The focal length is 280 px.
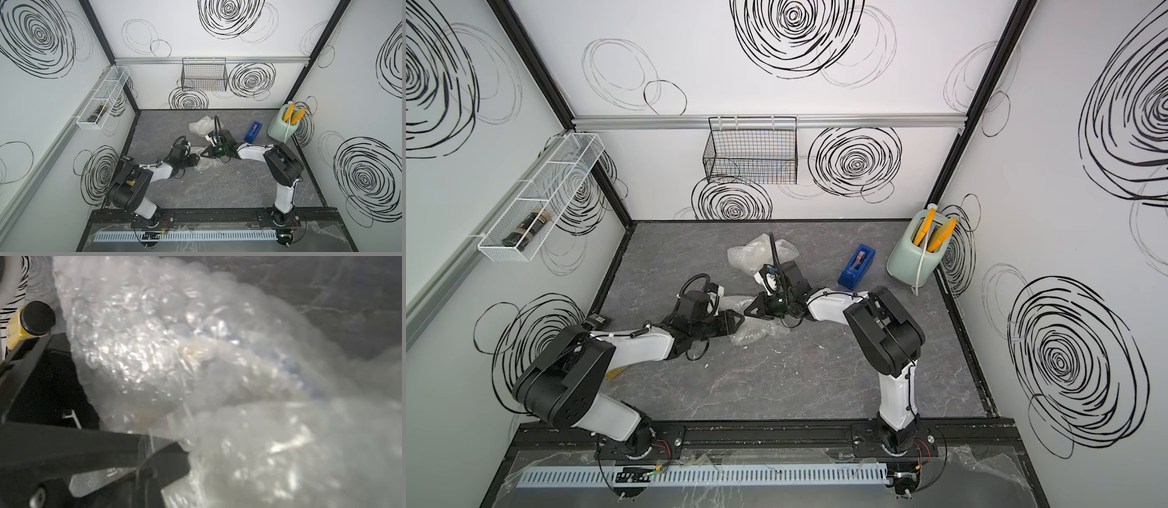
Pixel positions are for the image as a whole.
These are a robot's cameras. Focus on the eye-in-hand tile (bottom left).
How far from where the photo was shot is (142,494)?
3.50 inches

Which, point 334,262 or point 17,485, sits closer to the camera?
point 17,485

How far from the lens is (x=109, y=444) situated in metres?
0.110

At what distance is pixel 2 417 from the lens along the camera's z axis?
0.340ft

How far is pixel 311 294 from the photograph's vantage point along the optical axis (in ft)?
0.430

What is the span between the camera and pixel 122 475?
12.7cm

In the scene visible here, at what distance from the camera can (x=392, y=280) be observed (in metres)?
0.114

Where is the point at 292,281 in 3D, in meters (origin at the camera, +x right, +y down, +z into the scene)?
(0.040, -0.044, 0.136)

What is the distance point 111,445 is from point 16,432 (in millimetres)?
38

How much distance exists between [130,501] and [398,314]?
4.29 inches

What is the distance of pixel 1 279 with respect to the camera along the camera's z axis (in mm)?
90

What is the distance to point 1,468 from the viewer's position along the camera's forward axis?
88 millimetres

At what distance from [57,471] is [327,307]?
0.125 meters

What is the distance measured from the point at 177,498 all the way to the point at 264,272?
107 millimetres

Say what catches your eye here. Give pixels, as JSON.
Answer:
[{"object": "thin clear strip", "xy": [145, 447]}]

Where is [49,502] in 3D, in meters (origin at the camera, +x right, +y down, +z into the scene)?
(-0.062, 0.046, 0.109)
